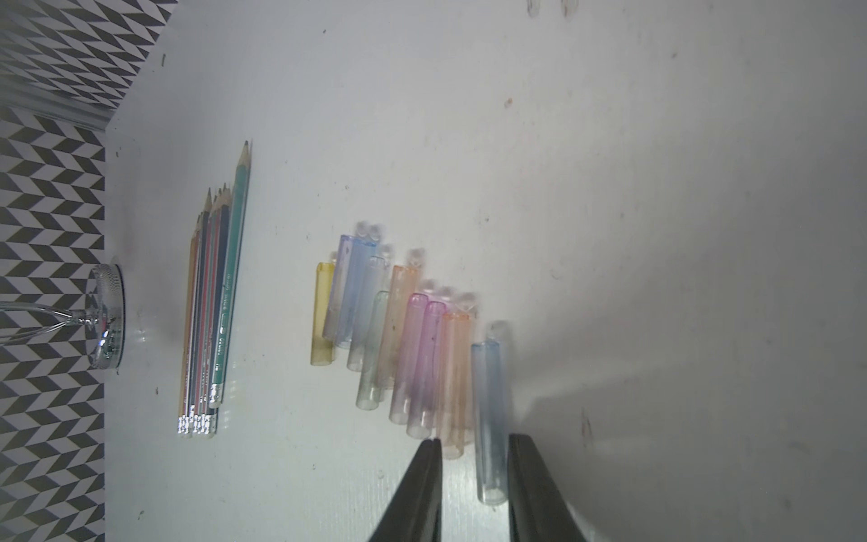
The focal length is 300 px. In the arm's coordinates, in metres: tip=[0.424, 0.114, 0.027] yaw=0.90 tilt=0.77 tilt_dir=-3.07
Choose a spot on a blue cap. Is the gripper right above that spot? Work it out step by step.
Blue cap: pixel (489, 412)
Going straight down, the gripper lands at: (479, 442)
Gap right in the picture ≈ 0.006 m
Gap up in the picture ≈ 0.011 m
Picture right, in the arm's axes = (cos(yaw), sin(yaw)) = (cos(0.90), sin(0.90)) = (0.622, 0.783)
Picture up, in the arm's axes = (-sin(yaw), cos(yaw)) = (-0.783, 0.622)
Move = gap right × picture right + gap up × picture up = 0.006 × (0.622, 0.783) + 0.011 × (-0.783, 0.622) = (-0.005, 0.012) m
Goal = tip + move = (0.424, 0.114) + (-0.005, 0.012) = (0.419, 0.126) m
Distance to move = √((-0.005)² + 0.012²) = 0.013 m
Lined up (within 0.02 m)? 0.013 < 0.02, so yes
